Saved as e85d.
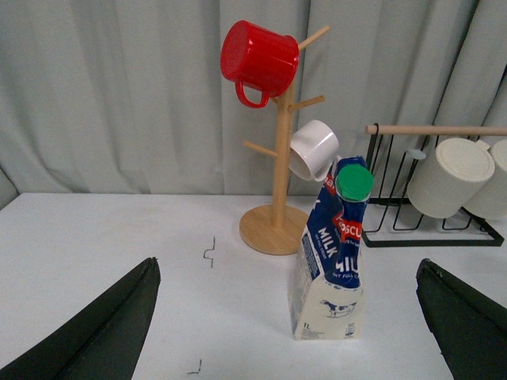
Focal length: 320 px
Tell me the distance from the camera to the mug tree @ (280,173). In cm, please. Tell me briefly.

46.5 centimeters or so.

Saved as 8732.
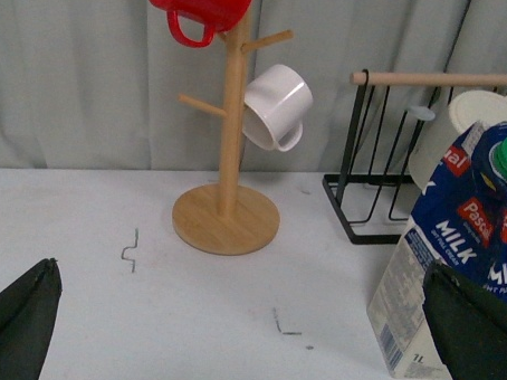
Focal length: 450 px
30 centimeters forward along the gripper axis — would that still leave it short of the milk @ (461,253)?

Nope.

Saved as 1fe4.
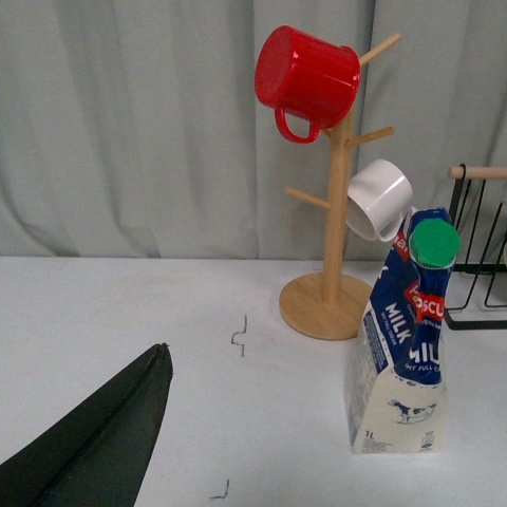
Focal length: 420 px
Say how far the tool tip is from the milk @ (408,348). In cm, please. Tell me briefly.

19.8 centimeters.

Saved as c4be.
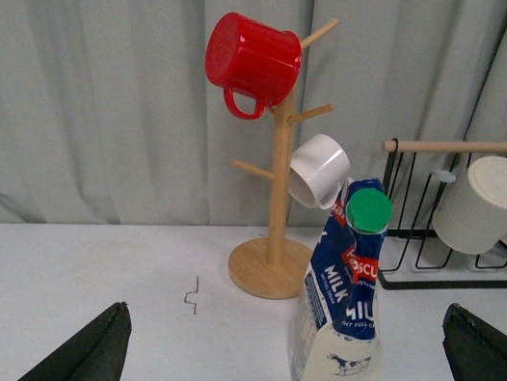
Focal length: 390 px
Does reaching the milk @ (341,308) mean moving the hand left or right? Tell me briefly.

Right, judging by the image.

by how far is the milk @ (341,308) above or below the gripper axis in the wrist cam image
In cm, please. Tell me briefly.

That's 13.1 centimeters down, gripper frame.

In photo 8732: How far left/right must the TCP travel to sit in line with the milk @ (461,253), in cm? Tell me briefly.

About 18.2 centimeters right.

